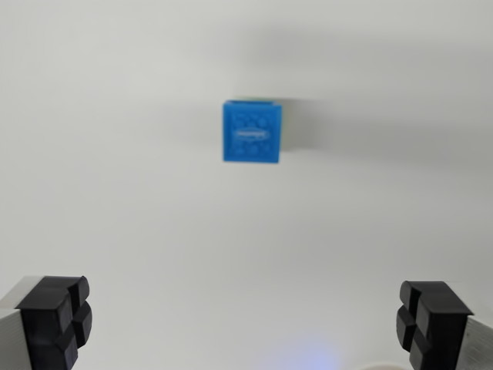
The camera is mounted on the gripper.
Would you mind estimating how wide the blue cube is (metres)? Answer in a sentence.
From the image, the width of the blue cube is estimated at 0.052 metres.

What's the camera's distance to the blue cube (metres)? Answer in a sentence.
The distance between the camera and the blue cube comes out to 0.357 metres.

